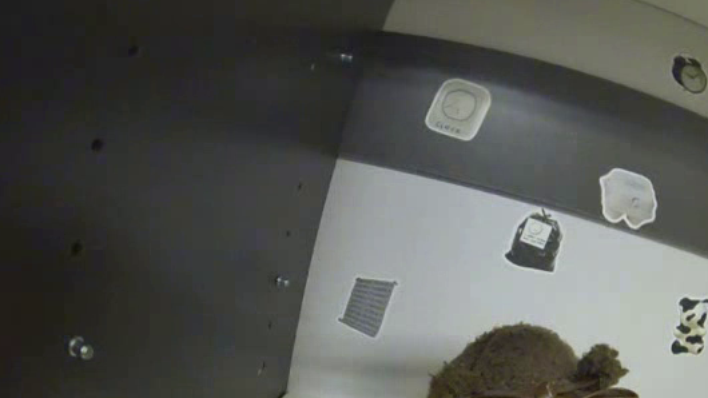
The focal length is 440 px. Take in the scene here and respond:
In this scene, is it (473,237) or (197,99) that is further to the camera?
(473,237)

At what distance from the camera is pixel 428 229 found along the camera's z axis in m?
0.28

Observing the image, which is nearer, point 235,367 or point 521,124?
point 235,367

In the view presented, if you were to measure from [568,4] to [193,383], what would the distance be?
13.77 inches

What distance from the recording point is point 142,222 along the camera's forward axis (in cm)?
12.1

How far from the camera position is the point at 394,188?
11.10 inches

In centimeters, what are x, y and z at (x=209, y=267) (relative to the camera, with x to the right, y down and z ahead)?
(-6.0, 2.9, 16.6)

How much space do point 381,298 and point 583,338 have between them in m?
0.14

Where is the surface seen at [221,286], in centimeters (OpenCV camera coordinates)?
(-5.9, 4.1, 17.9)

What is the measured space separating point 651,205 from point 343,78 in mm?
219

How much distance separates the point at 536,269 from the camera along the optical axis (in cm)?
25.6

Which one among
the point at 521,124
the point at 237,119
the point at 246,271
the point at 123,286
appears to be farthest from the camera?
the point at 521,124

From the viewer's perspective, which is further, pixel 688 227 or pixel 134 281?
pixel 688 227

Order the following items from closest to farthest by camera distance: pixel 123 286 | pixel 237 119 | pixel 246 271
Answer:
pixel 123 286 < pixel 237 119 < pixel 246 271

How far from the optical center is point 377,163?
0.28 meters

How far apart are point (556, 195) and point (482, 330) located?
11.4 centimetres

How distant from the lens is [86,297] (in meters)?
0.10

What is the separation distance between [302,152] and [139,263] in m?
0.13

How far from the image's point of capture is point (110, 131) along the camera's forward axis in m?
0.10

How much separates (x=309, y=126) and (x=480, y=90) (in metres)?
0.12

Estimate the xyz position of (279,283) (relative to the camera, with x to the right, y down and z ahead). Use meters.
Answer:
(-0.045, 0.055, 0.245)

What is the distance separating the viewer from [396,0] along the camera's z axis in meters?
0.29

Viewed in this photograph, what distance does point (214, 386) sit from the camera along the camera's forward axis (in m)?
0.18
